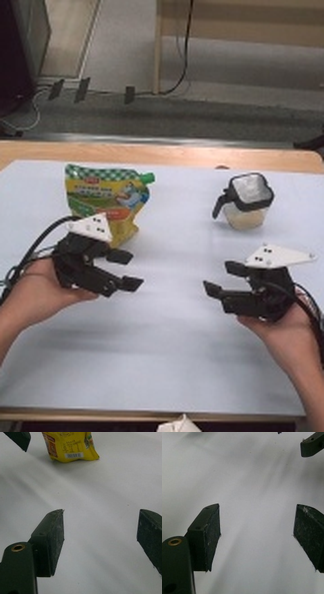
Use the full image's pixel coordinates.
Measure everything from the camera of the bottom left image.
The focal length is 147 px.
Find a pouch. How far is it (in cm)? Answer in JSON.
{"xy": [69, 445], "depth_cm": 24.9}
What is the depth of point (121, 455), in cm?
28.1
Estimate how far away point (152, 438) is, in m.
0.30
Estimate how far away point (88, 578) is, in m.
0.16
